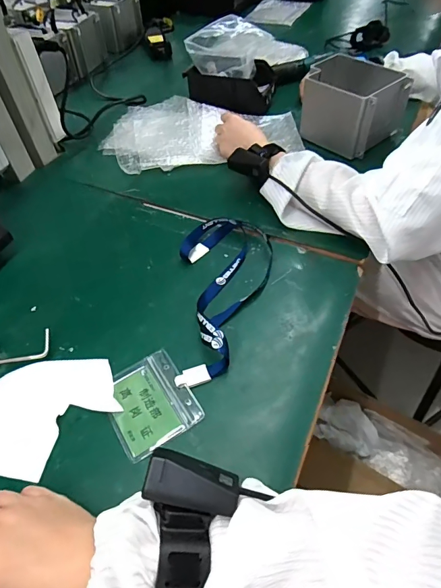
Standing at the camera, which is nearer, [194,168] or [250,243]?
[250,243]

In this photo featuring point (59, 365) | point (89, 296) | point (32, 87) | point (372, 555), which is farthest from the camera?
point (32, 87)

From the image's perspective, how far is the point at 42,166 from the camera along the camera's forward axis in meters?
0.697

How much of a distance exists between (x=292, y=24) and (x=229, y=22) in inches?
19.60

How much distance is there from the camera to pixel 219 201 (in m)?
0.637

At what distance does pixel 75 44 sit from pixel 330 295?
824 mm

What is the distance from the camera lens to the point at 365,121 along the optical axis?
2.035ft

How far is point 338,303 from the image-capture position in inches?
18.94

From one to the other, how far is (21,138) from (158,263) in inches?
13.47

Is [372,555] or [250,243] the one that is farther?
[250,243]

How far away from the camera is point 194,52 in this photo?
0.727 m

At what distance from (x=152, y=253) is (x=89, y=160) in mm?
283

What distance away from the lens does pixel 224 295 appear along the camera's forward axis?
0.501 metres

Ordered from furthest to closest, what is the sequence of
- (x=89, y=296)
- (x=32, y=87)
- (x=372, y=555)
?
(x=32, y=87) > (x=89, y=296) > (x=372, y=555)

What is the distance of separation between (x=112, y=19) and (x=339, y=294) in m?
0.927

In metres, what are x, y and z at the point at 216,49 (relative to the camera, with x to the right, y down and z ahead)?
(-0.008, -0.463, 0.734)

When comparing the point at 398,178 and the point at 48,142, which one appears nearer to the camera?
the point at 398,178

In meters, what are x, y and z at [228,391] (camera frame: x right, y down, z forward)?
(0.009, 0.107, 0.426)

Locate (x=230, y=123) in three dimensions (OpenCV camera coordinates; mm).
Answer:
(18, -292, 666)

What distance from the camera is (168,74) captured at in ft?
3.294

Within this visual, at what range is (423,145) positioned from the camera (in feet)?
1.517

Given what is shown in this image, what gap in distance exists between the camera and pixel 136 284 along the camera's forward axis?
52.3 centimetres

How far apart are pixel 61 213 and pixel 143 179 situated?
149mm
